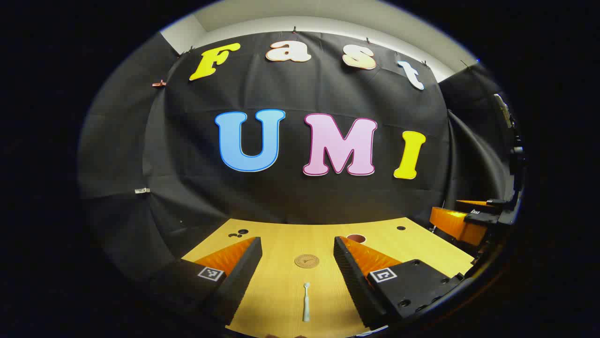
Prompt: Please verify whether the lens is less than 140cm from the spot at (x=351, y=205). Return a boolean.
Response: true

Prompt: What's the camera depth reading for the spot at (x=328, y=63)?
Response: 57.6cm

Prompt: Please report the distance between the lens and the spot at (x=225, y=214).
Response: 73.1cm

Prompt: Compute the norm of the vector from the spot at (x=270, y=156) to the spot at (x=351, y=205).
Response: 48.8cm

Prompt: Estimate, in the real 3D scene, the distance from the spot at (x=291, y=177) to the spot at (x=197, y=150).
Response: 51.1cm

